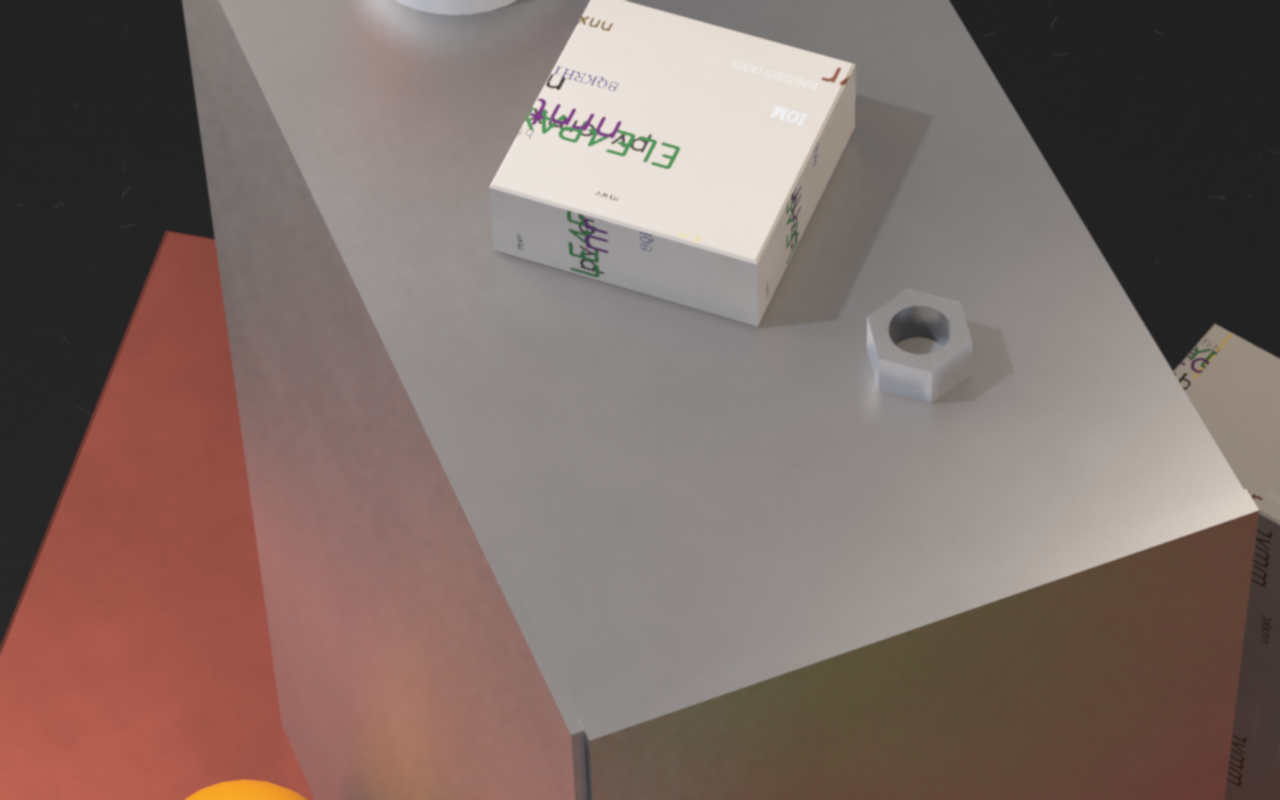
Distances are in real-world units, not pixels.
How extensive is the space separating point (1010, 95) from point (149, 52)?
507mm

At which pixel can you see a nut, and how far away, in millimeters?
[919,323], 1377 millimeters

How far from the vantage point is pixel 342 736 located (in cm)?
169.1

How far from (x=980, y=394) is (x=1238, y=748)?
385mm

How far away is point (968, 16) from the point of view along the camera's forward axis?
9.864 feet

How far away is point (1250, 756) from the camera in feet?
5.633

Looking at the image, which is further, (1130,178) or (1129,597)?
(1130,178)

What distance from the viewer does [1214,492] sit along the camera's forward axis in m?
1.347

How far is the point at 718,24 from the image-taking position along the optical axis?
4.772 ft

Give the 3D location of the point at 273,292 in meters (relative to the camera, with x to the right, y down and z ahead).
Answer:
(-0.111, -0.032, 1.537)

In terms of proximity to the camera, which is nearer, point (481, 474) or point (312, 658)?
point (481, 474)

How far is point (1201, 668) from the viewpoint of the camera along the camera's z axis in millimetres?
1391

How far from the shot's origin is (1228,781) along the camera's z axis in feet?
5.697

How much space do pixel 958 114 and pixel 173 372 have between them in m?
0.568

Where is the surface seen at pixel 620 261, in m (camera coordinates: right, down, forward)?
(-0.005, -0.038, 1.385)

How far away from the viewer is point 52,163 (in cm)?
295.2

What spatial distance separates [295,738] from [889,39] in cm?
46.0
